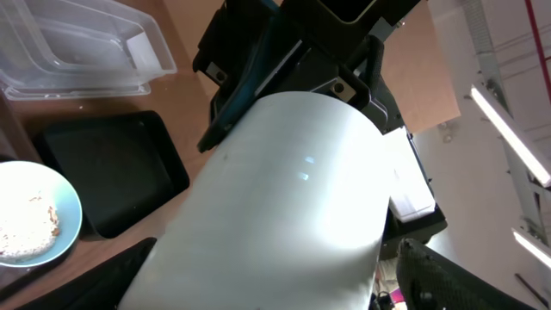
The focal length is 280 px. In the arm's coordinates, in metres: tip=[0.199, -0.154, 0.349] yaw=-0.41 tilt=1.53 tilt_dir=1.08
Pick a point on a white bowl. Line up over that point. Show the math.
White bowl: pixel (27, 177)
Spot straight below the gripper: left of the image
Offset right in the image ≈ -0.027 m (as if seen from straight overhead; perspective puts the point's pixel right of the landing spot)
Offset up in the image ≈ 0.215 m
Image right, in the arm's axes = (cos(yaw), sin(yaw)) = (cos(-0.41), sin(-0.41)) = (0.917, -0.399)
Image up, in the arm's axes = (-sin(yaw), cos(yaw)) = (0.399, 0.917)
Move = offset right * image right + offset up * image up = -0.027 * (0.917, -0.399) + 0.215 * (0.399, 0.917) = (0.061, 0.208) m
Goal = tip + move = (0.199, -0.154) + (0.061, 0.208) = (0.260, 0.054) m
Distance to move = sqrt(0.061^2 + 0.208^2) = 0.217 m
Lined up already (within 0.02 m)? 0.217 >= 0.02, so no
